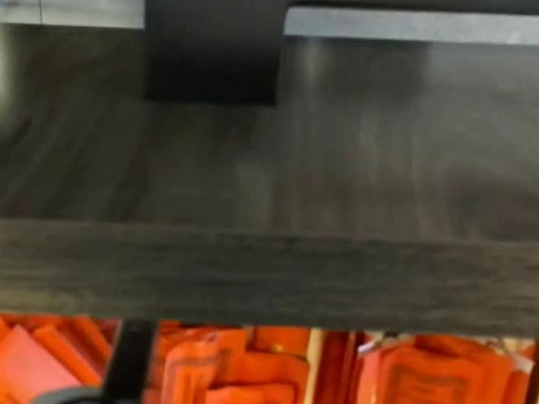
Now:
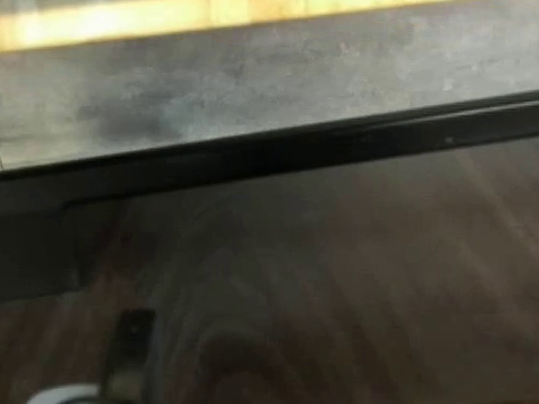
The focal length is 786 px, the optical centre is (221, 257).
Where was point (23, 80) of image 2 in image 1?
out of view
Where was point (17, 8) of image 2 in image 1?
out of view
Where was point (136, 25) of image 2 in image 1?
out of view
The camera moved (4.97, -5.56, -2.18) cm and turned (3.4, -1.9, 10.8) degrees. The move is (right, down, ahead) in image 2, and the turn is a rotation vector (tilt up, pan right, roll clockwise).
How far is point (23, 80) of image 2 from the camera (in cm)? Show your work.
Same point in image 1: out of view, so can't triangulate
Depth: about 92.1 cm
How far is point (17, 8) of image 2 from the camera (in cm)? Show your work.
Same point in image 1: out of view, so can't triangulate
Depth: about 18.8 cm
